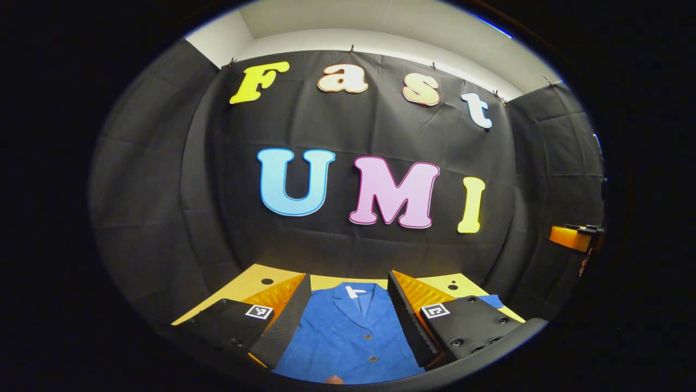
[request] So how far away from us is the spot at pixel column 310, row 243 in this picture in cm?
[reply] It's roughly 74.2 centimeters from the lens.
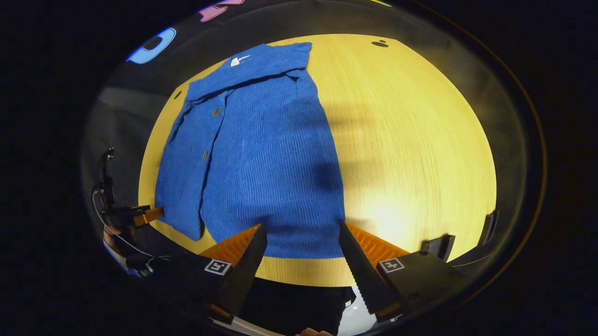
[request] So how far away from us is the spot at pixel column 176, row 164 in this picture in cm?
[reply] It's roughly 25.2 centimeters from the lens.
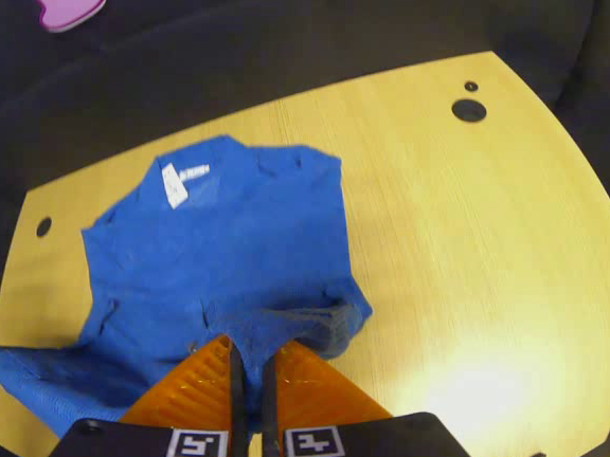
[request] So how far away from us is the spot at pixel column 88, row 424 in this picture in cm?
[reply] It's roughly 6.2 centimeters from the lens.
